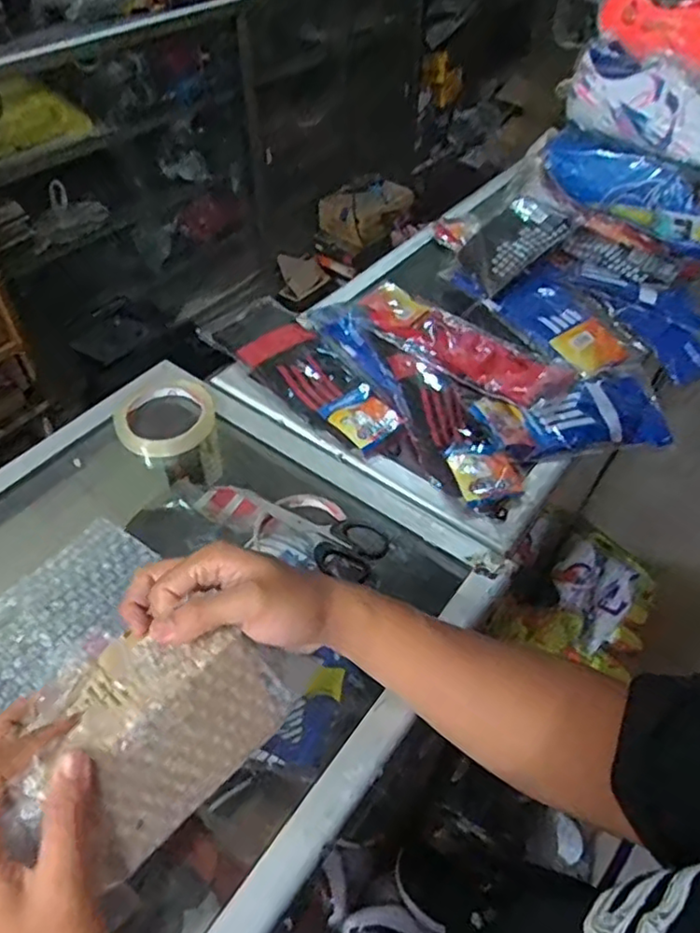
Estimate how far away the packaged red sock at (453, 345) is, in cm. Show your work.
Opposite edges: (360, 301), (556, 394)
Real size: about 25.1 cm
Size in pixels = sqrt((556 - 360)^2 + (394 - 301)^2) = 217 px
Focal length: about 640 px
Depth = focal length * real size / size in pixels = 640 * 25.1 / 217 = 74.0 cm
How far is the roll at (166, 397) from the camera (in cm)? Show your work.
Opposite edges: (112, 420), (216, 420)
Real size: about 10.6 cm
Size in pixels = 216 - 112 = 104 px
Depth = focal length * real size / size in pixels = 640 * 10.6 / 104 = 65.2 cm
